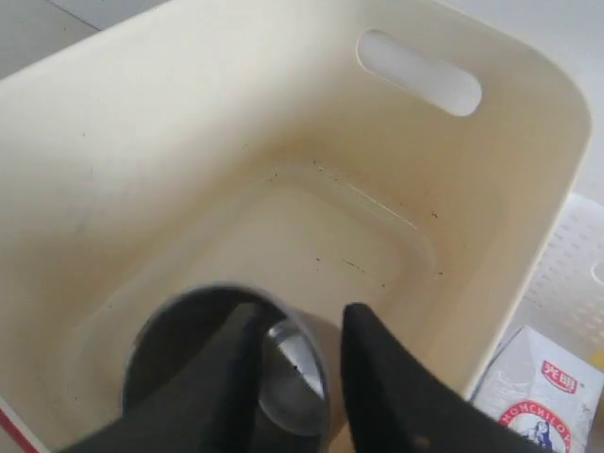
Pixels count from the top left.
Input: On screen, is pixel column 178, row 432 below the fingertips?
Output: yes
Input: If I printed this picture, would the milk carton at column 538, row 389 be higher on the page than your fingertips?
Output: no
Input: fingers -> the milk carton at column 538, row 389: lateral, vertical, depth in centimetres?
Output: right by 10.8, down by 7.9, forward by 7.0
